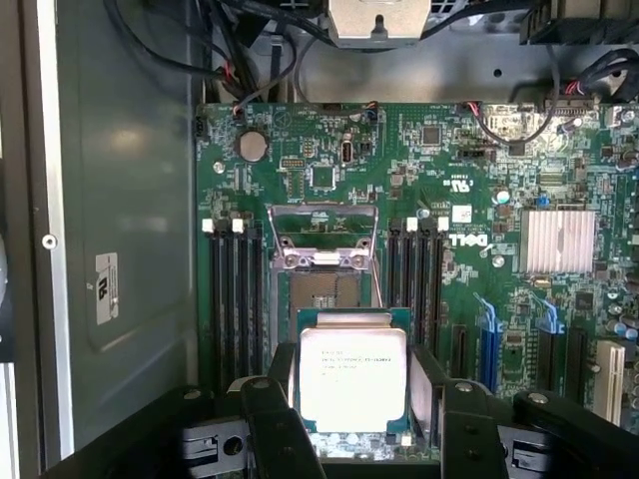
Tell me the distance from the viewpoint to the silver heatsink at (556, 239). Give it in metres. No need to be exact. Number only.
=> 0.26
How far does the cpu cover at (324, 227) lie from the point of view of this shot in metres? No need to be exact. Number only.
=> 0.27
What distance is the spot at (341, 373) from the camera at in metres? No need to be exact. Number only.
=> 0.14
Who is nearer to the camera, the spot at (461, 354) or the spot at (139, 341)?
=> spot at (139, 341)
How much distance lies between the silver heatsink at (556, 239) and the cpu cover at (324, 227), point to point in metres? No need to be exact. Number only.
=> 0.15
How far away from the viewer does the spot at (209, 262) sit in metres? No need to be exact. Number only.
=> 0.27
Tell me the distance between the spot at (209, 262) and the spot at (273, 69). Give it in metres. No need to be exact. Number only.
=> 0.15
